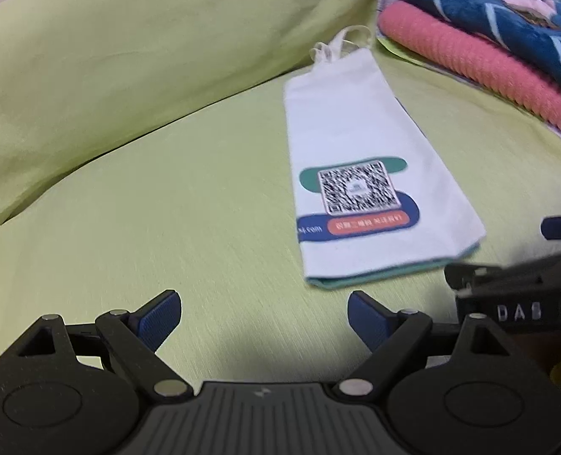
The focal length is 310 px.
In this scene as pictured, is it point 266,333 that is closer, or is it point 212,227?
point 266,333

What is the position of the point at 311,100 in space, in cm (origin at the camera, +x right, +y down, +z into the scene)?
(4.5, -17.6, 41.1)

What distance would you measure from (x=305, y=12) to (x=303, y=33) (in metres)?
0.048

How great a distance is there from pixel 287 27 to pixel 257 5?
7.8cm

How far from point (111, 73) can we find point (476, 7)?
0.669 metres

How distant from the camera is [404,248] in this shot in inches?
9.43

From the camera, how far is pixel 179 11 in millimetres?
448

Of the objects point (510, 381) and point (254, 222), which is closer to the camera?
point (510, 381)

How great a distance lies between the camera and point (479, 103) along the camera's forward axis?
0.414 metres

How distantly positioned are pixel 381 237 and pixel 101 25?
569mm

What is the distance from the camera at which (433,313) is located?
0.223 m

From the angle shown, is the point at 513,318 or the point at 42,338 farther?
the point at 513,318

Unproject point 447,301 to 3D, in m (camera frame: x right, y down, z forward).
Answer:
(0.137, 0.060, 0.227)

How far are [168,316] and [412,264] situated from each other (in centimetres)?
18.7

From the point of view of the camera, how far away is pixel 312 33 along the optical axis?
560mm

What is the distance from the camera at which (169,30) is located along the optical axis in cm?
46.3

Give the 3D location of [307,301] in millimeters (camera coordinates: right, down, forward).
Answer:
(21, 58, 242)

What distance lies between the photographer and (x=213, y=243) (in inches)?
12.09

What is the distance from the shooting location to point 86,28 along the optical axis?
15.75 inches

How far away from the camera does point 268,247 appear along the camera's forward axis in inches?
11.26

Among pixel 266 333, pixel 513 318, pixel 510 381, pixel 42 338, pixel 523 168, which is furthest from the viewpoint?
pixel 523 168

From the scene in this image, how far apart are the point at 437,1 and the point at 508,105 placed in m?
0.243

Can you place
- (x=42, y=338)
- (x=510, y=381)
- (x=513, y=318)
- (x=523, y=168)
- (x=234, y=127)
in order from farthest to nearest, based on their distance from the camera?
1. (x=234, y=127)
2. (x=523, y=168)
3. (x=513, y=318)
4. (x=42, y=338)
5. (x=510, y=381)
